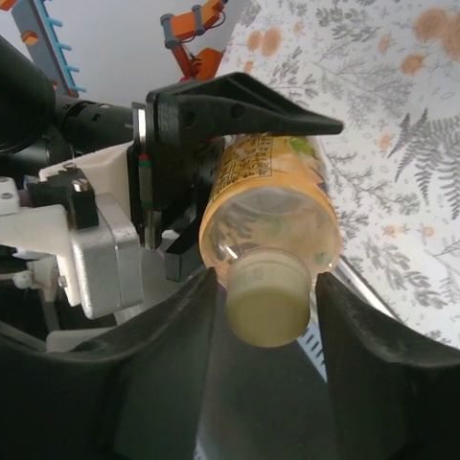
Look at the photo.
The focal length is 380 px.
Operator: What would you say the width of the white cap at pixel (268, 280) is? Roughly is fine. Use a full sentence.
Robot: The span of the white cap at pixel (268, 280) from edge to edge is 27 millimeters.
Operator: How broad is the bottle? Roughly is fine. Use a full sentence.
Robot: To grasp the bottle, the gripper must open about 57 millimeters.
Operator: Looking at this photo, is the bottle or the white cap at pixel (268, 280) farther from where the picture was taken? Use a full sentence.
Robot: Between the bottle and the white cap at pixel (268, 280), the one lying at greater depth is the bottle.
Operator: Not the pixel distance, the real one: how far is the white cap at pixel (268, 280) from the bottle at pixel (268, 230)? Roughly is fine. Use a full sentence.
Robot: The 3D distance between the white cap at pixel (268, 280) and the bottle at pixel (268, 230) comes to 30 millimeters.
